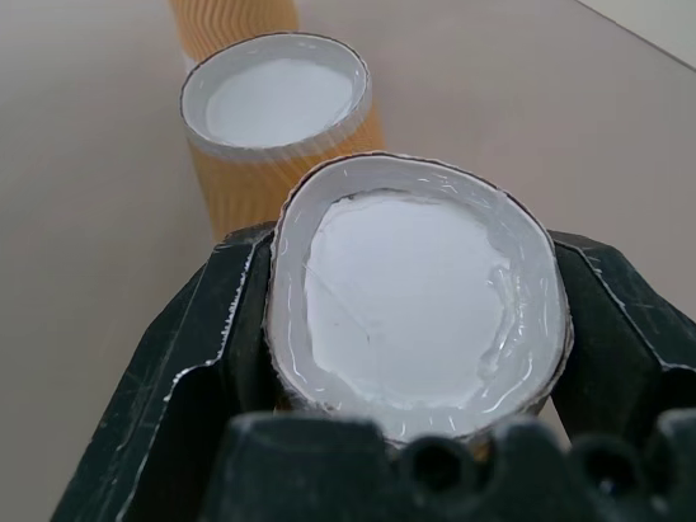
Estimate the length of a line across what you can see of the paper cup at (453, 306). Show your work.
Physical size: about 4.5 cm
Edges: (270, 287), (569, 318)
Size in pixels = sqrt((569 - 270)^2 + (318 - 287)^2) = 301 px
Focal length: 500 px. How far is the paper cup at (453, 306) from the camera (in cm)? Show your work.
Distance = focal length * physical size / size in pixels = 500 * 4.5 / 301 = 7.5 cm
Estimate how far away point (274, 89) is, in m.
0.140
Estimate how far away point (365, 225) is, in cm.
8.8
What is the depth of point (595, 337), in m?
0.069
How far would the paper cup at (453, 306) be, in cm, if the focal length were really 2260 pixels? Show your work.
Distance = focal length * physical size / size in pixels = 2260 * 4.5 / 301 = 33.8 cm
